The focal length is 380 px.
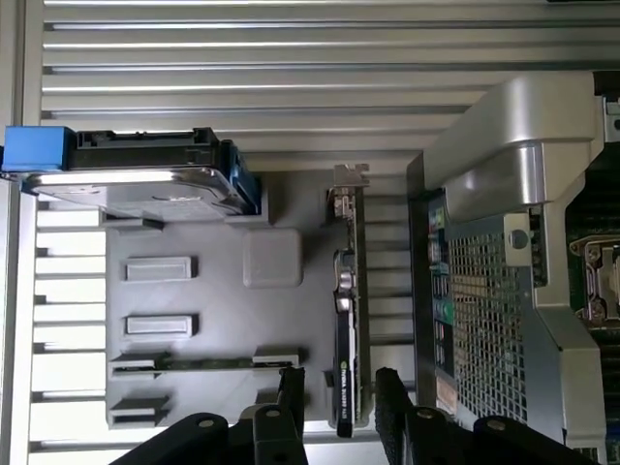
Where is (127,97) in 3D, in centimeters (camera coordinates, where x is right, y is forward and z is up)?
(-16.1, 33.6, 12.4)

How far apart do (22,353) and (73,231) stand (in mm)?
111

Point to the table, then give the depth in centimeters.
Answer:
[242, 57], 34.0 centimeters

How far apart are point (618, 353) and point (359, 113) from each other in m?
0.288

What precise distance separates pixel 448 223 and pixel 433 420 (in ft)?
0.652

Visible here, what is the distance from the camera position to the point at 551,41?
1.135 ft

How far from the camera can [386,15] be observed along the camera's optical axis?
0.345 metres

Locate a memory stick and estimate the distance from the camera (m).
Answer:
(202,363), 0.303 m

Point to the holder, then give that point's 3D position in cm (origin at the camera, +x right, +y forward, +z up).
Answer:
(222, 311), at (-7.2, 31.7, -6.2)

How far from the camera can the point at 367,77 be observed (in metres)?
0.340

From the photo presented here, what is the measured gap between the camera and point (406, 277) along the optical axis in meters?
0.326

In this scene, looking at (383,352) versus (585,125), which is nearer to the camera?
(585,125)

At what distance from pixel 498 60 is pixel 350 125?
149 millimetres

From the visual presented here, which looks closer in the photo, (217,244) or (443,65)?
(217,244)

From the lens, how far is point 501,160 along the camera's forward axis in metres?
0.183

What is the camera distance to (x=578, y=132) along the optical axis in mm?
162

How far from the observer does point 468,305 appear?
0.243m

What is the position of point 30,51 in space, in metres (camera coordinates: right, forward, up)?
(-0.251, 0.339, 0.167)

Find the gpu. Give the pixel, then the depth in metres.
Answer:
(348, 321), 0.243 metres

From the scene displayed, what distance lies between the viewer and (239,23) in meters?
0.343
